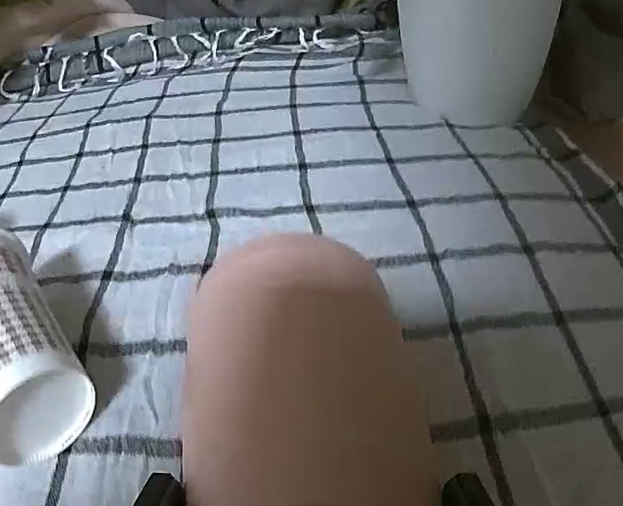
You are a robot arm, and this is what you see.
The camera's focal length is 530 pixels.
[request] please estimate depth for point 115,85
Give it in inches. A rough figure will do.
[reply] 21 in.
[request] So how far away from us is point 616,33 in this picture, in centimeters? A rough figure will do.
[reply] 40 cm.
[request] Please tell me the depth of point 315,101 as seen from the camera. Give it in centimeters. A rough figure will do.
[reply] 45 cm.
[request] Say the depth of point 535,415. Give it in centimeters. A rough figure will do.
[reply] 19 cm.
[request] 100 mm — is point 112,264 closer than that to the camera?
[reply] No.
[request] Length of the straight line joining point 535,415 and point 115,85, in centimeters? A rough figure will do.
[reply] 51 cm.
